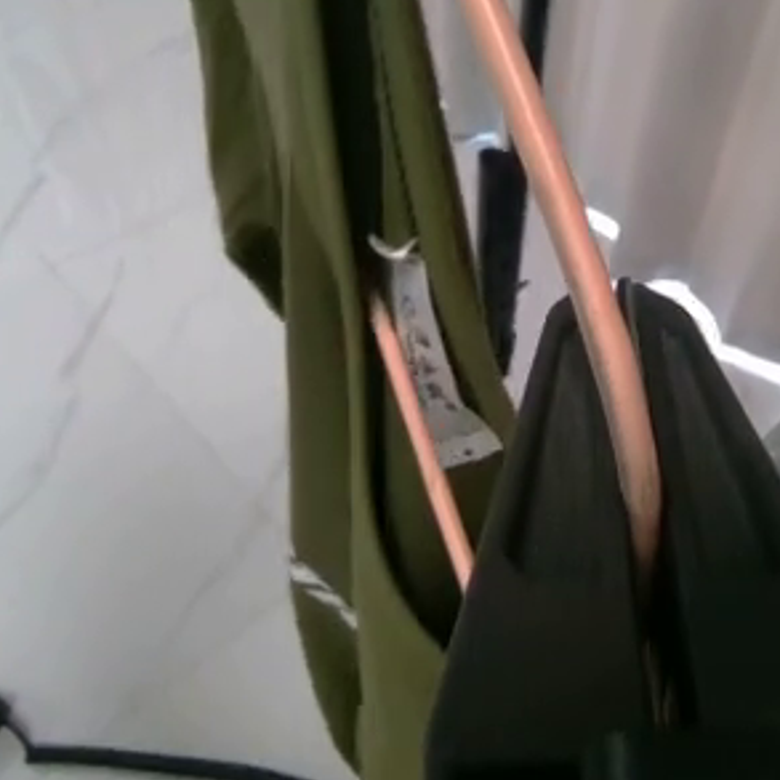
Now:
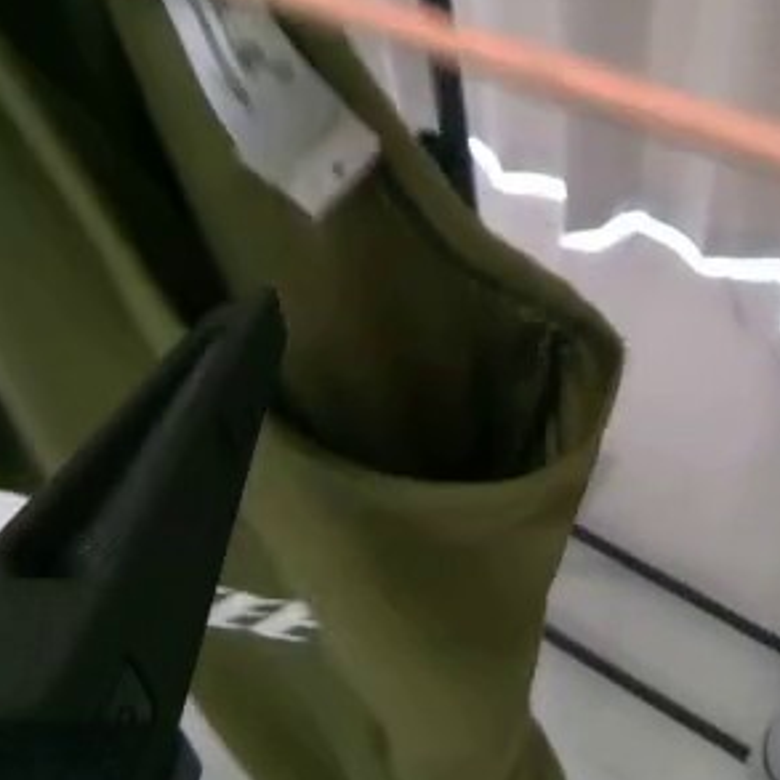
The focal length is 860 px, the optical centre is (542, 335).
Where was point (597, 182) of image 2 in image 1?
[650, 242]
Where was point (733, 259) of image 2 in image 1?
[748, 353]
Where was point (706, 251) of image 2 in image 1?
[726, 338]
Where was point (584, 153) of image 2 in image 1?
[637, 216]
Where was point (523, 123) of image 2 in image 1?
[588, 175]
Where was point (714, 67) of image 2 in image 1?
[774, 168]
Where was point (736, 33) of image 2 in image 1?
out of view
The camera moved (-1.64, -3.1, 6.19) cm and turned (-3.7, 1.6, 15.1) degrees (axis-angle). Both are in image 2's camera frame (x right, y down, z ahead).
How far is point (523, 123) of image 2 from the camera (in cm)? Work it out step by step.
In image 1: (588, 175)
Lens distortion: small
Corrected for the turn = (588, 175) rotated by (3.7, -1.6, -15.1) degrees = (514, 114)
Shift in x = 514 - 523 = -9 px, too small to triangulate
Depth ≈ 145.0 cm
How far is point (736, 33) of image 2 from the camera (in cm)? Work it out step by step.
In image 1: out of view, so can't triangulate
Depth ≈ 108.4 cm
